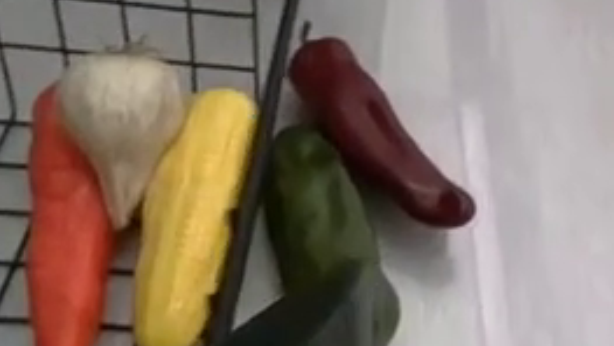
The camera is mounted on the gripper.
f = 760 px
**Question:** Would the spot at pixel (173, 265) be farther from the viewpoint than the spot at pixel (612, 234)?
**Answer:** no

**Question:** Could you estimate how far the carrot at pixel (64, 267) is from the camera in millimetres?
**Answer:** 315

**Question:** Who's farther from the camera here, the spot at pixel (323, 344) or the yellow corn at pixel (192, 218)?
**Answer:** yellow corn at pixel (192, 218)

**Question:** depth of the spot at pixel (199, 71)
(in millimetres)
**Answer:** 427

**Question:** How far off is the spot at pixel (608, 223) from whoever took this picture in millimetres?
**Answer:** 369

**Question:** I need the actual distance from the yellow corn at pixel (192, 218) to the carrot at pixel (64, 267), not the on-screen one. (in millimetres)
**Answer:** 51

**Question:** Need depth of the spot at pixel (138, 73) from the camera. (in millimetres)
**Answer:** 331

